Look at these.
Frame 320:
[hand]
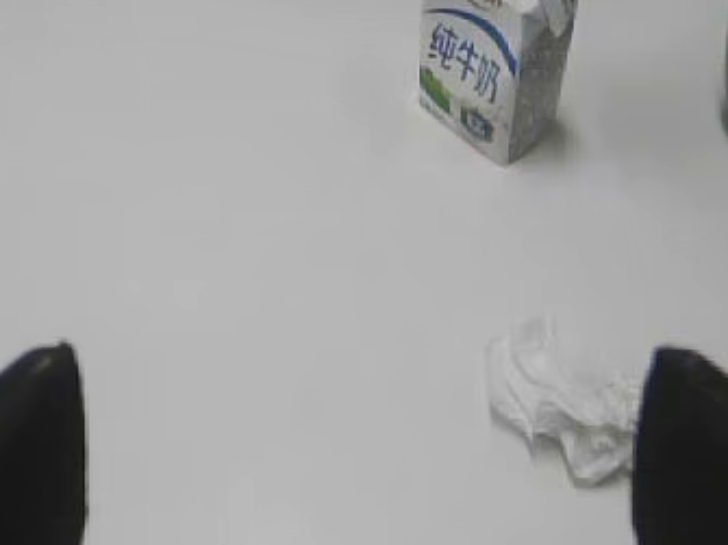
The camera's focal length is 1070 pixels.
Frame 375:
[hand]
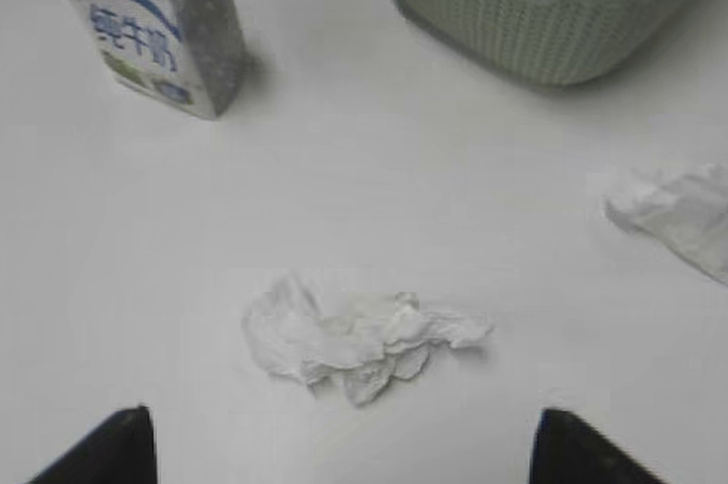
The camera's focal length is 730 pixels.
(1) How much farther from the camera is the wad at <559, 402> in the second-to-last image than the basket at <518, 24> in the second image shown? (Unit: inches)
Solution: 3.4 inches
